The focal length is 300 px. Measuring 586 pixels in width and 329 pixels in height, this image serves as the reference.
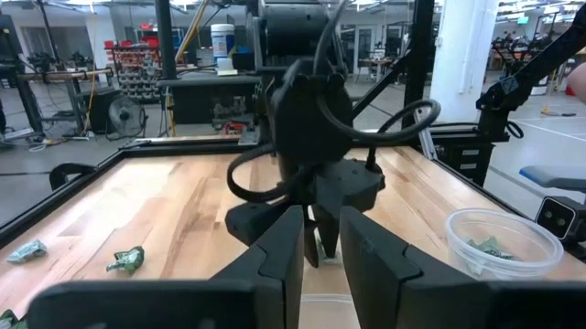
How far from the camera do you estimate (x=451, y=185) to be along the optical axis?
55.0 centimetres

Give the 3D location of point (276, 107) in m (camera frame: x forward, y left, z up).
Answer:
(0.211, 0.013, 0.043)

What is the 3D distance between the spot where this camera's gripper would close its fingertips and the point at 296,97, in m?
0.121

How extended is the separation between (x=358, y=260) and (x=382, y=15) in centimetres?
436.2

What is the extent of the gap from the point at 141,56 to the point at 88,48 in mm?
727

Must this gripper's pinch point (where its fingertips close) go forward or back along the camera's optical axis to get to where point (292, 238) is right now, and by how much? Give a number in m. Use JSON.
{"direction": "back", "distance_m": 0.031}

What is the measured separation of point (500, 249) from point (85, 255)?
0.515 m

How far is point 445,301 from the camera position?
0.140ft

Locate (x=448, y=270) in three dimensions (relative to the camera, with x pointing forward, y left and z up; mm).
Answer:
(62, -32, -22)

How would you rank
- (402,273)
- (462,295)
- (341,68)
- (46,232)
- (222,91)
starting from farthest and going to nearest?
(222,91)
(46,232)
(341,68)
(402,273)
(462,295)

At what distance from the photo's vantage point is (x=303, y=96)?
20.9cm

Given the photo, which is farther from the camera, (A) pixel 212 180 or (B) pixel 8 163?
(B) pixel 8 163

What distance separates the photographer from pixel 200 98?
1.090 metres

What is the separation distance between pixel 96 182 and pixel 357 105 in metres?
0.616

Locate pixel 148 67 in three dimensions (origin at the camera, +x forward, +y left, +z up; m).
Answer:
(3.795, 1.893, 1.292)

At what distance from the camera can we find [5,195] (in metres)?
2.118

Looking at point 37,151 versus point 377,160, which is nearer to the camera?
point 377,160

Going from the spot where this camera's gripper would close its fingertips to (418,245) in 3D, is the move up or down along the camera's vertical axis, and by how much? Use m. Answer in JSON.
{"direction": "down", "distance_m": 0.083}

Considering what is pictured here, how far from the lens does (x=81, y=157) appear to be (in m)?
2.810

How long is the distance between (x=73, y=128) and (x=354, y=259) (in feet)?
14.393

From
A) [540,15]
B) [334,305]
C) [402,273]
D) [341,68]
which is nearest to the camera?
[402,273]

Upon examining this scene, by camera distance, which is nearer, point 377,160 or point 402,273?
point 402,273

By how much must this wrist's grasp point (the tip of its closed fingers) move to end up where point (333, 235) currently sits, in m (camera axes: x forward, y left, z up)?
(0.215, -0.032, -0.056)

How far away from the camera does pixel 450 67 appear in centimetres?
323.2

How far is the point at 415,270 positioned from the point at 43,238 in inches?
20.66

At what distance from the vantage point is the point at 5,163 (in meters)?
2.696

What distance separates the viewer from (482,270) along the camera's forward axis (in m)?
0.302
